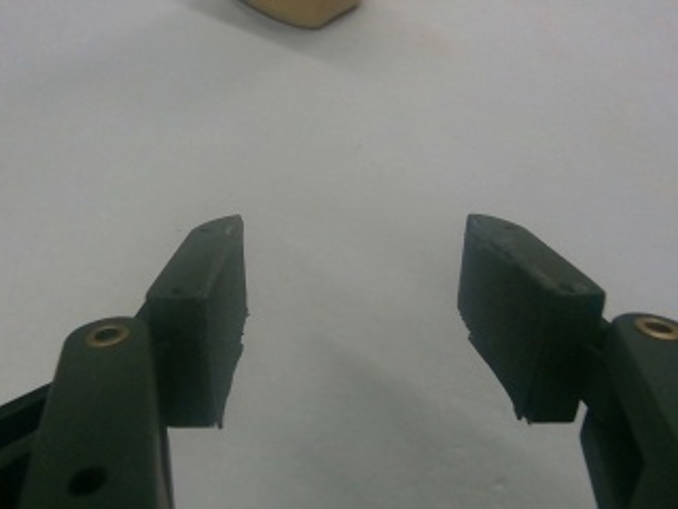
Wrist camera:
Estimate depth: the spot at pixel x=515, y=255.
roughly 8.5 centimeters

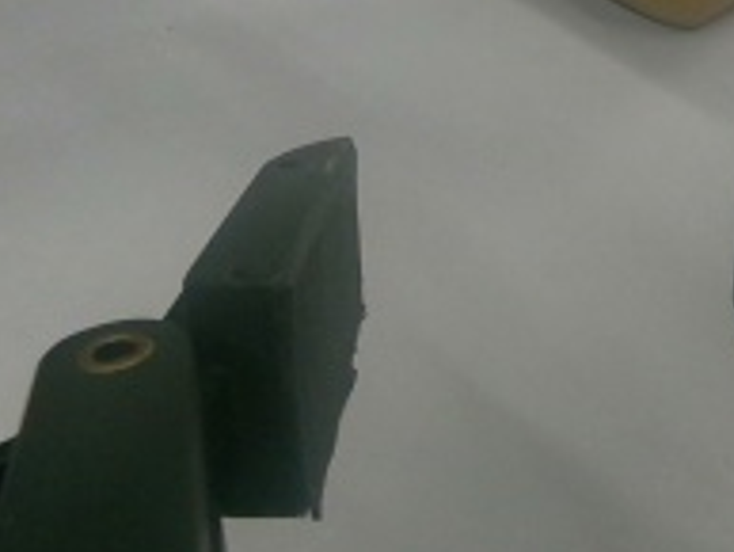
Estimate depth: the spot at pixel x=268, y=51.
roughly 19.8 centimeters

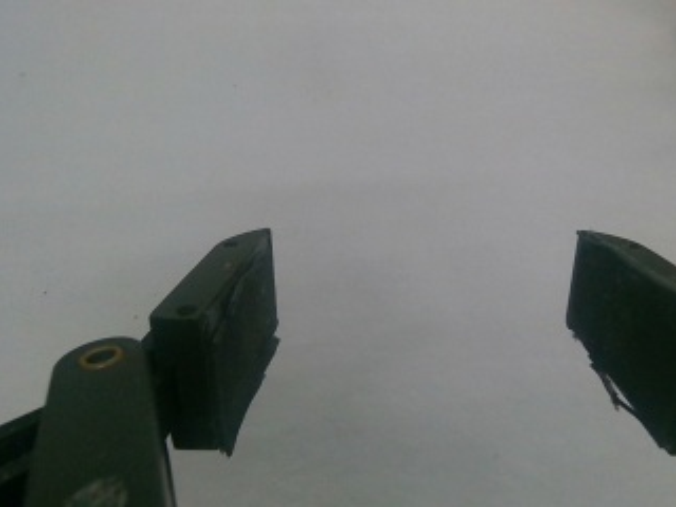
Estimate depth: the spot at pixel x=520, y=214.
roughly 17.4 centimeters

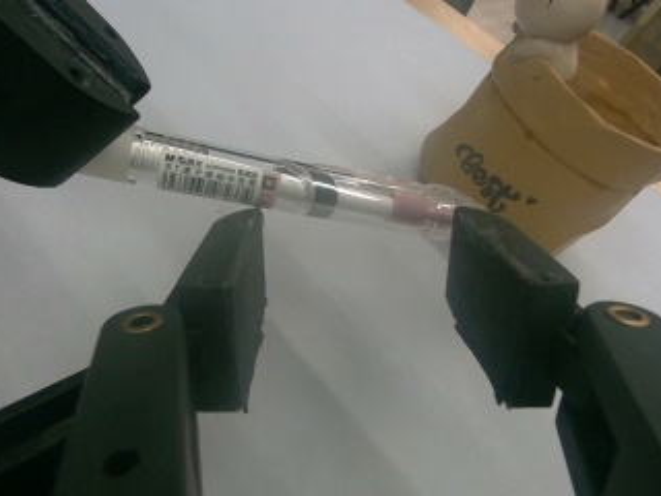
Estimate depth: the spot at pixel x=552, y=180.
roughly 16.4 centimeters

